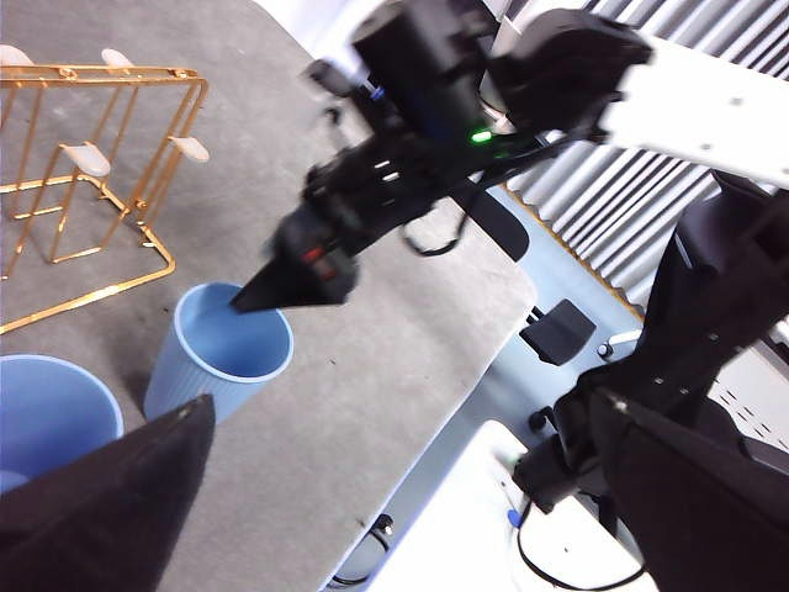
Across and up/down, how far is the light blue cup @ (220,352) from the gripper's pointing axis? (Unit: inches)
5.5 in left; 4.7 in down.

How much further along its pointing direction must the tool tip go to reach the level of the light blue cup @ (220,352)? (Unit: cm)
About 27.3 cm.

